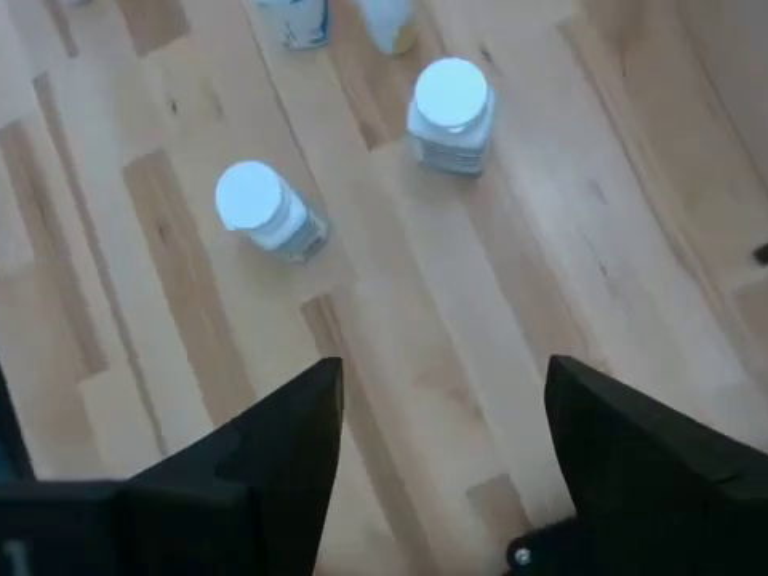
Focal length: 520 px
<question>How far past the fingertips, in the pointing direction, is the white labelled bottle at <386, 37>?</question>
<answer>Around 29.1cm forward.</answer>
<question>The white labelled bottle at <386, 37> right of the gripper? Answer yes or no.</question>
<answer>no</answer>
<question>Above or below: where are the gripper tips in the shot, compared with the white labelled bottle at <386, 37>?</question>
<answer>In the shot, the gripper tips are below the white labelled bottle at <386, 37>.</answer>
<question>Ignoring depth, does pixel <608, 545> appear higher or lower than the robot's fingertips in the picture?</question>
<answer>In the picture, pixel <608, 545> appears lower than the robot's fingertips.</answer>
